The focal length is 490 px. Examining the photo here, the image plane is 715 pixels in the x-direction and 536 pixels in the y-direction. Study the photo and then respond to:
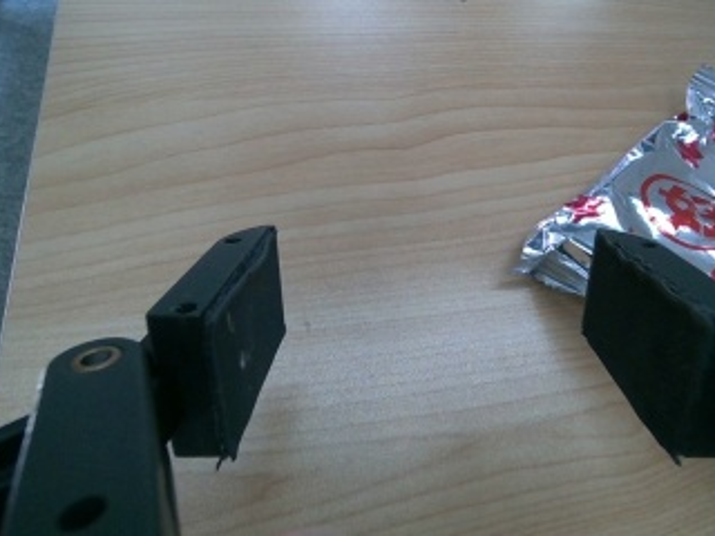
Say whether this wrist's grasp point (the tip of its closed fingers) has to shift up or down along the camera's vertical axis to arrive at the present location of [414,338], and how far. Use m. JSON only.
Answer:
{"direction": "down", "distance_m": 0.026}

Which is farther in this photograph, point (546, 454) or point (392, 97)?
point (392, 97)

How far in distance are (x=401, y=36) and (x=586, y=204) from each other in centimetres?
11.7

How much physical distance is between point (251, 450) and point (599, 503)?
0.093 metres

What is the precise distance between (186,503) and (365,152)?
125 millimetres

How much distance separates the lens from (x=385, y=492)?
4.80 inches

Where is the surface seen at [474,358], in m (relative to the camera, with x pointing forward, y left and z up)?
(0.142, -0.035, -0.027)

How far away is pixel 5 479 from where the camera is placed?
0.216 feet

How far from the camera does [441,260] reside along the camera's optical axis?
159 mm

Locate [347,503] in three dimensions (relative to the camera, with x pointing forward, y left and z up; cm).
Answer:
(12.0, 0.2, -5.8)

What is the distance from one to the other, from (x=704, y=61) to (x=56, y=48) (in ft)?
0.985

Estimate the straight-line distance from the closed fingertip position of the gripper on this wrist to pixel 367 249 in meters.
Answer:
0.054

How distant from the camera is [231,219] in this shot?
162 mm

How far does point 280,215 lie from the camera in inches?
6.47

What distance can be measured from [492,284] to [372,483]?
0.236 ft

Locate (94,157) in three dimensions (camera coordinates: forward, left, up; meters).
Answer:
(0.171, 0.087, 0.037)

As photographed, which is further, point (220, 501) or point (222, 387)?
point (220, 501)

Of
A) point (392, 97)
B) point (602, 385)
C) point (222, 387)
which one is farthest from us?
point (392, 97)

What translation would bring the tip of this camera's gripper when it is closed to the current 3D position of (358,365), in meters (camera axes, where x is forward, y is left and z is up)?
(0.033, 0.015, -0.032)

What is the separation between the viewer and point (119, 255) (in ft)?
0.500

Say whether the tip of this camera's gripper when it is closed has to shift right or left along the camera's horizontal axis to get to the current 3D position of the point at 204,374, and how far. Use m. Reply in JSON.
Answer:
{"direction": "left", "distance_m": 0.038}

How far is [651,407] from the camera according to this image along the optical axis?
0.078 meters

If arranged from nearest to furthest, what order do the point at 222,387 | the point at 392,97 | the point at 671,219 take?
the point at 222,387 < the point at 671,219 < the point at 392,97

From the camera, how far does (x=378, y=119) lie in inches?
7.53

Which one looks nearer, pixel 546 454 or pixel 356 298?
pixel 546 454

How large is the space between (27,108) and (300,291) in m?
1.233

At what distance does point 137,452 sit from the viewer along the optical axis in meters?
0.056
